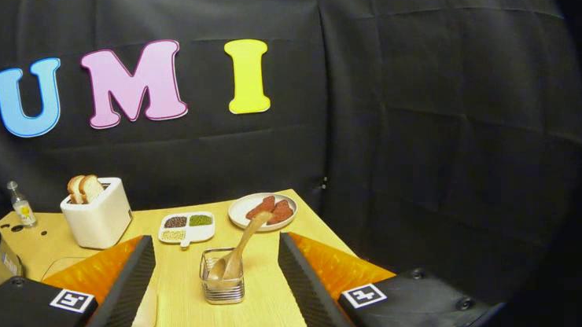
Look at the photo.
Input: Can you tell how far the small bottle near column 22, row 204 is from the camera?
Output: 17.8 in or so.
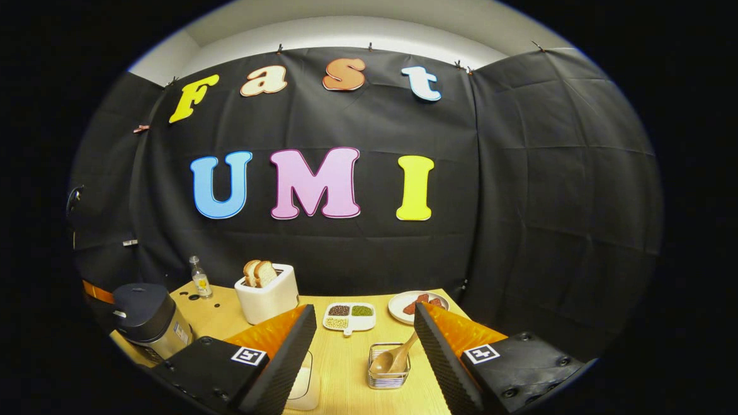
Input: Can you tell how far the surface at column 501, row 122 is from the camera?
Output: 33.2 in or so.
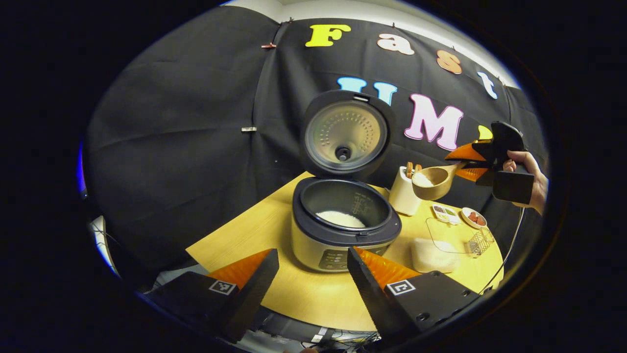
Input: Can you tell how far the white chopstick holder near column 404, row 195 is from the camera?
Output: 21.1 in or so.
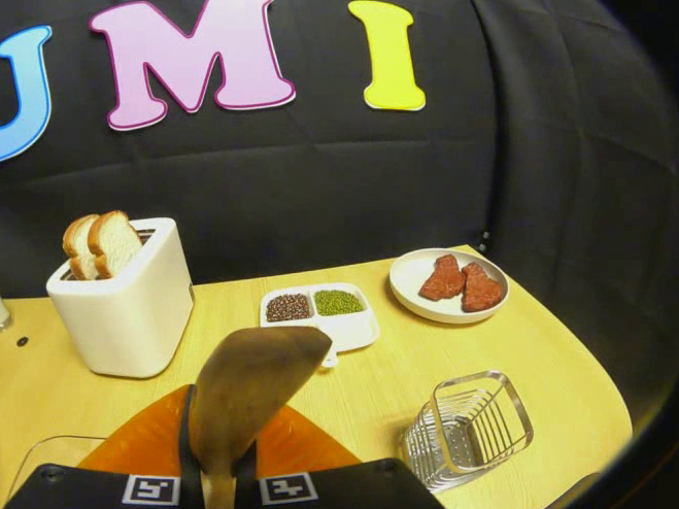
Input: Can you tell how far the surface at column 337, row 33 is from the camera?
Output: 21.8 in or so.
